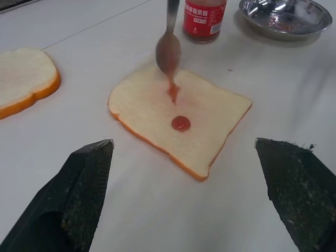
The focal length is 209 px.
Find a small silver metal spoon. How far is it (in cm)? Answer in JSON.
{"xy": [168, 49], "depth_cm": 20.9}
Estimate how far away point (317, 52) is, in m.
0.305
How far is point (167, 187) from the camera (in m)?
0.178
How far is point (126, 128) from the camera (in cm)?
21.3
